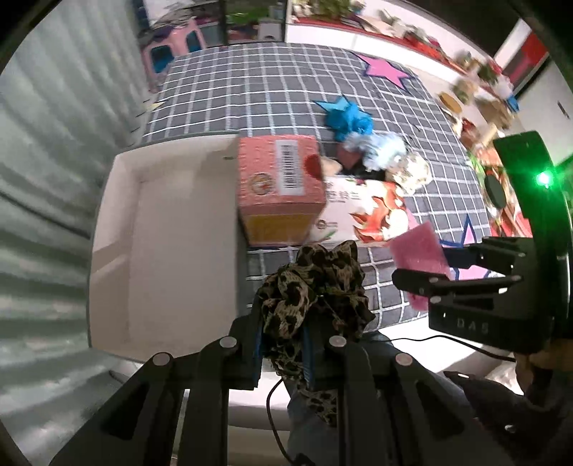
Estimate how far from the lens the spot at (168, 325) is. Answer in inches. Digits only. 10.8
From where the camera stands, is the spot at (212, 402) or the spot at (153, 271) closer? spot at (212, 402)
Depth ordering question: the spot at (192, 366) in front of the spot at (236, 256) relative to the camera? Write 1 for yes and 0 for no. 1
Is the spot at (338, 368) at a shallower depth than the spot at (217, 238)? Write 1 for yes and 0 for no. 1
